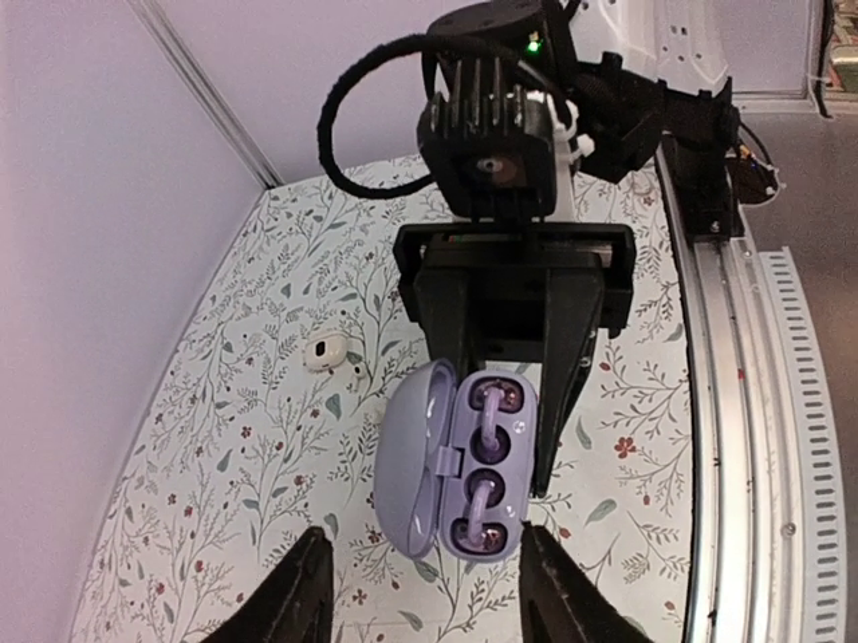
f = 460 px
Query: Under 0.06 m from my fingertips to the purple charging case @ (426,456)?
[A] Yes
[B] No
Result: A
